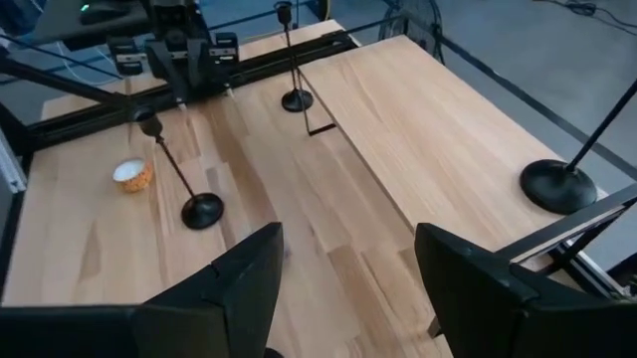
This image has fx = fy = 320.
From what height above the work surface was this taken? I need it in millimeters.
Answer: 442
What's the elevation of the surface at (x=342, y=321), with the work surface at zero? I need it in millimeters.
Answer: 0
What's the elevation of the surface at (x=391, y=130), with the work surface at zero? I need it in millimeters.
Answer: 150
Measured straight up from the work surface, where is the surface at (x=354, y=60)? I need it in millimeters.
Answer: 149
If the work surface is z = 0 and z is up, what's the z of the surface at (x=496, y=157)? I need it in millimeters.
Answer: 152
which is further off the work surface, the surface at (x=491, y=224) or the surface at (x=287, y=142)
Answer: surface at (x=491, y=224)
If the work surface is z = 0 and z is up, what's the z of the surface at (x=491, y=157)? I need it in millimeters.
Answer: 152
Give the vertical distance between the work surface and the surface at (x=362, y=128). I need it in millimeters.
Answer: 150
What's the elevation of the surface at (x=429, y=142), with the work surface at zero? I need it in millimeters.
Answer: 151
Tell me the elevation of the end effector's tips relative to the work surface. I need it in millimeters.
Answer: 344
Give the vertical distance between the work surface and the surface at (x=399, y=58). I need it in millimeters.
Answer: 149
